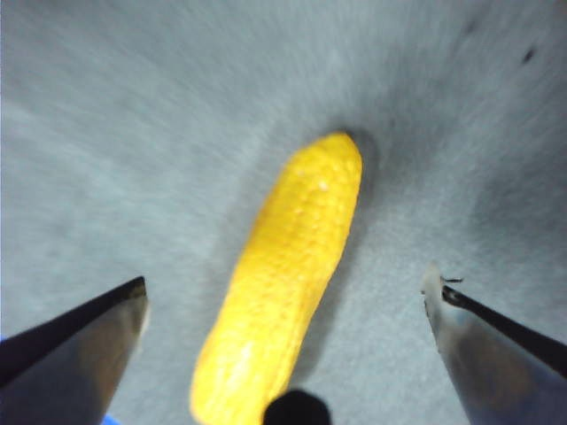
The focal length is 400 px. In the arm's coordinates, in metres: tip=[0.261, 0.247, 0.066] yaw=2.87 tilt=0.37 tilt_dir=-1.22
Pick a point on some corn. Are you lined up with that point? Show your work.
Corn: pixel (283, 275)
Where the gripper would land: (302, 273)
Offset right in the picture: about -0.007 m
Offset up in the picture: about -0.001 m
Picture right, in the arm's axes = (cos(yaw), sin(yaw)) = (cos(2.87), sin(2.87)) = (-0.963, 0.268)
Picture up, in the arm's axes = (-sin(yaw), cos(yaw)) = (-0.268, -0.963)
Move = offset right * picture right + offset up * picture up = -0.007 * (-0.963, 0.268) + (-0.001) * (-0.268, -0.963) = (0.007, -0.001) m
New position = tip + move = (0.261, 0.247) + (0.007, -0.001) = (0.268, 0.246) m
Distance to move = sqrt(0.007^2 + (-0.001)^2) = 0.007 m
Lined up (within 0.02 m)? 0.007 < 0.02, so yes
